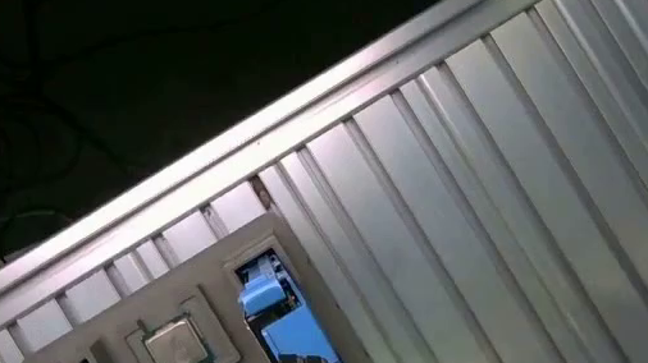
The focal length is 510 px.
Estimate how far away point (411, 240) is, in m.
0.363
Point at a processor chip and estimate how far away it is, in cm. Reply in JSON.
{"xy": [174, 345], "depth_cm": 33.5}
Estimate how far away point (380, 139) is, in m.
0.365
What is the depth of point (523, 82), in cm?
36.9
